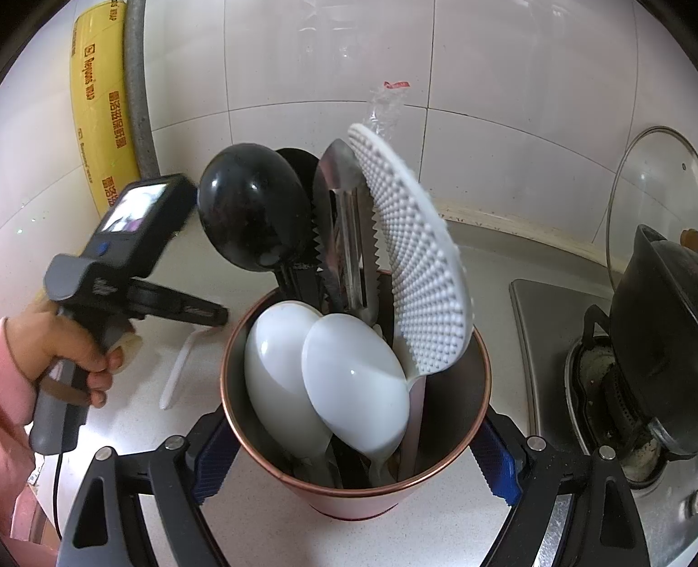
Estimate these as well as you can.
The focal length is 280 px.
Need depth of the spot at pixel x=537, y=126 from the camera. 248 mm
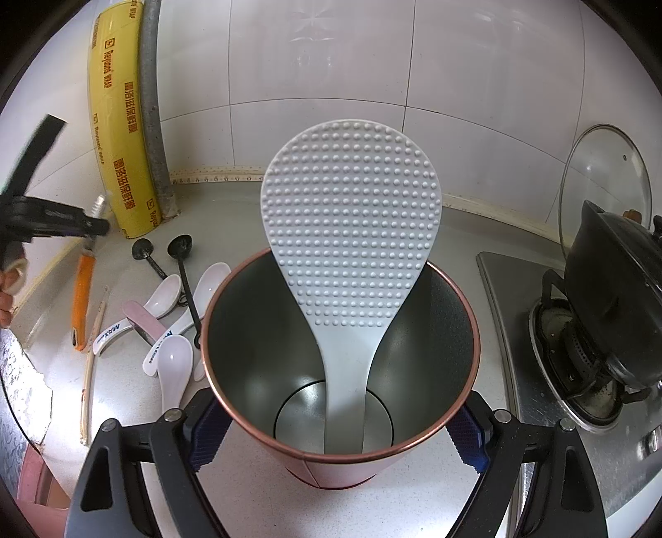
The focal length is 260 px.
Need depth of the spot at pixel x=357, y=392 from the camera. 104 mm
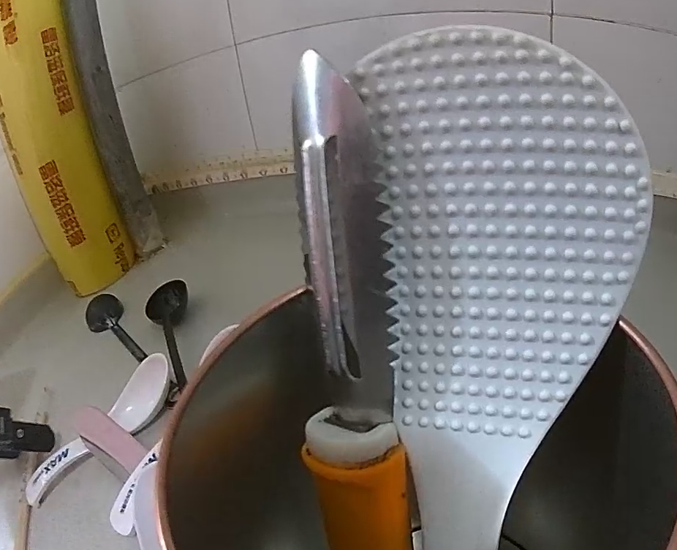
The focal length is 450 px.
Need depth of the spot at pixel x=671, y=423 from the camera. 60 mm
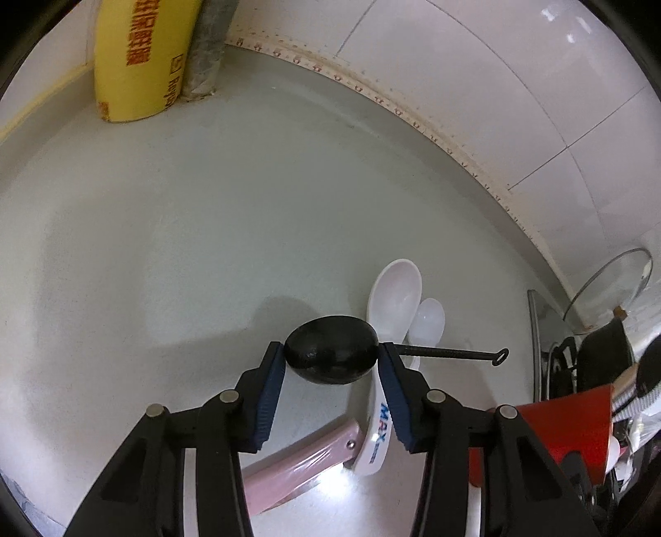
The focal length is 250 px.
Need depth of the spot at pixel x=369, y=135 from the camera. 269 mm
